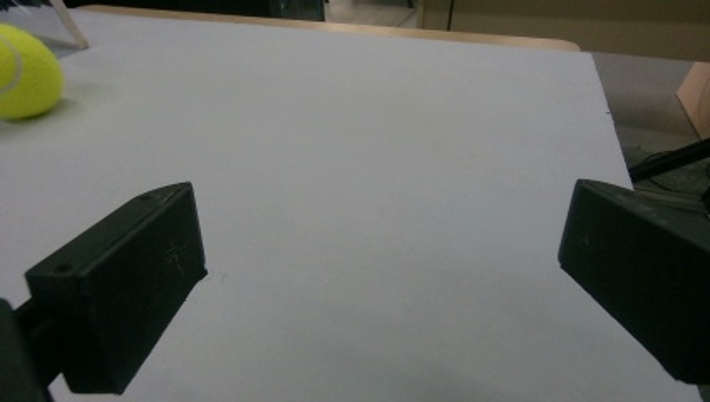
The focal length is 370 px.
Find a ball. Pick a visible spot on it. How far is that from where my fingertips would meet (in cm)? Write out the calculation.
Where the fingertips would meet: pixel (383, 222), depth ≈ 11.2 cm
Ball: pixel (24, 71), depth ≈ 25.6 cm
Ahead = object depth - fingertip depth = 25.6 - 11.2 = 14.4 cm
Right of the fingertips ≈ -24.2 cm
Down from the fingertips ≈ -9.8 cm
Total distance = √(ahead² + right² + down²) = √(14.4² + (-24.2)² + (-9.8)²) = 29.8 cm
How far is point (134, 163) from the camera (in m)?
0.23
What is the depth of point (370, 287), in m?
0.15
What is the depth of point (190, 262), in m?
0.08
